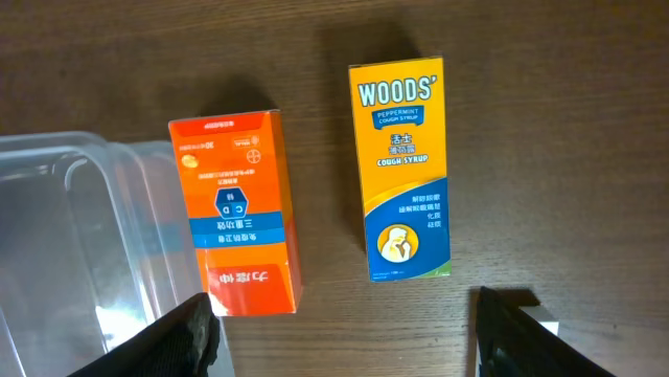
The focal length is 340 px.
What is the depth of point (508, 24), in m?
0.229
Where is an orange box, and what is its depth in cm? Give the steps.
Pixel: (228, 146)
Edges: (224, 117), (251, 314)
Size in pixels = √((251 - 224)² + (314 - 117)²) = 199 px
Actual size ≈ 14.0 cm
Distance from the camera = focal length × actual size / size in pixels = 340 × 14.0 / 199 = 23.9 cm
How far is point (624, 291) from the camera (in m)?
0.269
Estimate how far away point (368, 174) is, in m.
0.215
